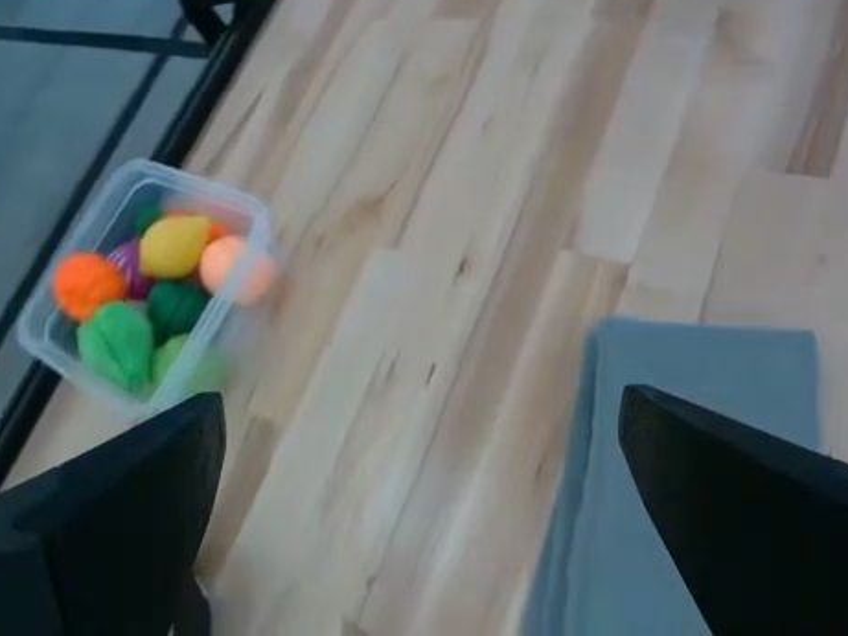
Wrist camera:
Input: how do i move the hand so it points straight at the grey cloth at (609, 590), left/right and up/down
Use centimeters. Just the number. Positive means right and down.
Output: [11.1, 17.5]
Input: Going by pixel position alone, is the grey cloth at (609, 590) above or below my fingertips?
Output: below
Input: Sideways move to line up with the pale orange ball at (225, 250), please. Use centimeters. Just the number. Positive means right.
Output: -11.1
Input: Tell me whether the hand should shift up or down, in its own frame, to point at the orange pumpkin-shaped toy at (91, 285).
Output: down
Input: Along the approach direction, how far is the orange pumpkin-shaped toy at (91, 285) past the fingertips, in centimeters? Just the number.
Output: 30.5
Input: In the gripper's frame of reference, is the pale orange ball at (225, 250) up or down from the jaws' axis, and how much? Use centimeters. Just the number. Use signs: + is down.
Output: 4.9
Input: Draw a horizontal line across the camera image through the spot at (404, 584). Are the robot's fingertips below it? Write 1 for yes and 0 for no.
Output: 0
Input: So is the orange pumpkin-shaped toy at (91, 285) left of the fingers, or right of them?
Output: left
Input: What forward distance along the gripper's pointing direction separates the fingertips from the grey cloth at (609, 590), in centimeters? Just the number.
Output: 13.2
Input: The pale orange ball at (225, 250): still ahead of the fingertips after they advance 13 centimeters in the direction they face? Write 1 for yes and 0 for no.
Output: 1
